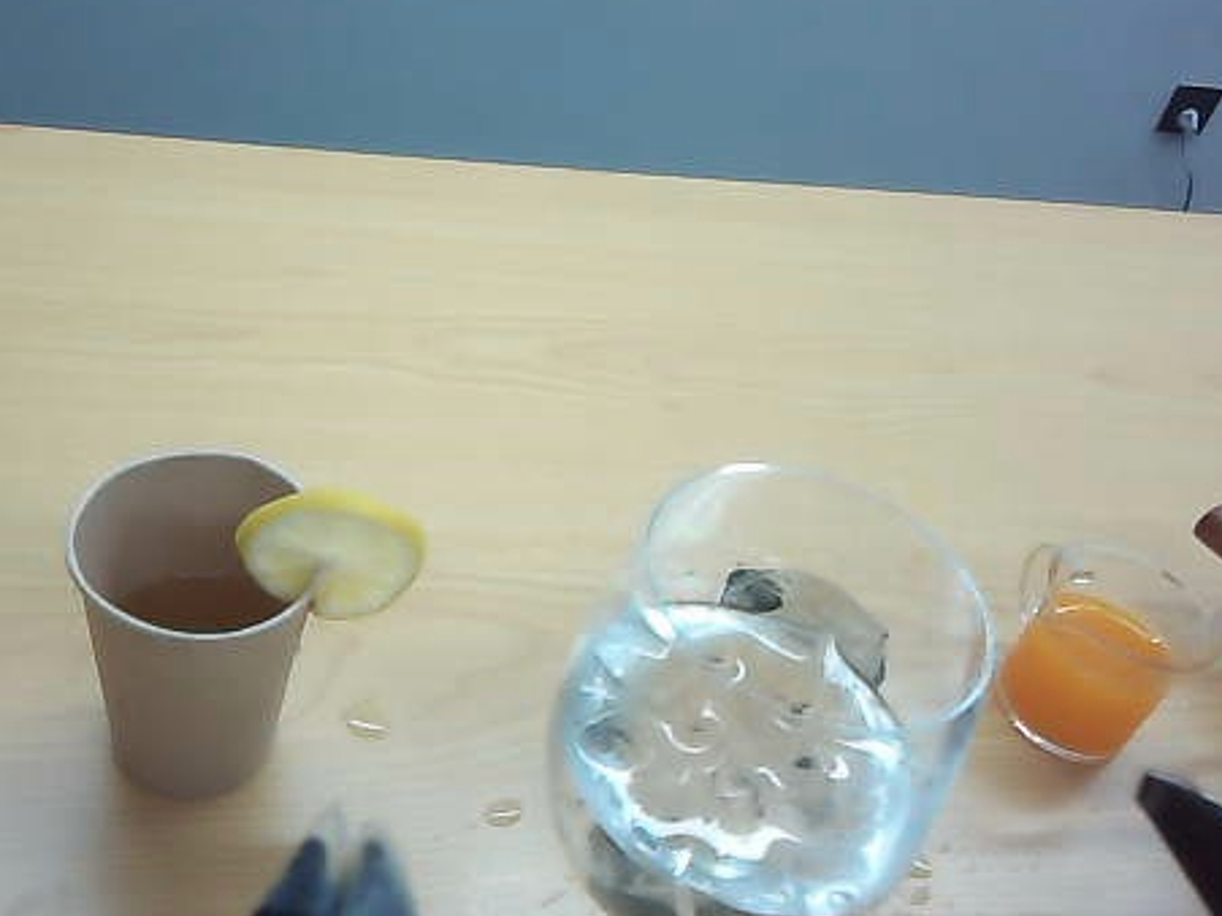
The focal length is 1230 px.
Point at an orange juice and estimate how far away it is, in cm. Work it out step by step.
Pixel: (1087, 668)
Edge pixels: (1046, 739), (1126, 610)
Apparent size = √((1126 - 1046)² + (739 - 610)²) = 152 px
True size ≈ 5.6 cm
Depth = focal length · true size / apparent size = 1230 · 5.6 / 152 = 45.3 cm
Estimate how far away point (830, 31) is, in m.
1.778
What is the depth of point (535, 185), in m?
0.736
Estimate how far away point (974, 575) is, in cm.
52.4
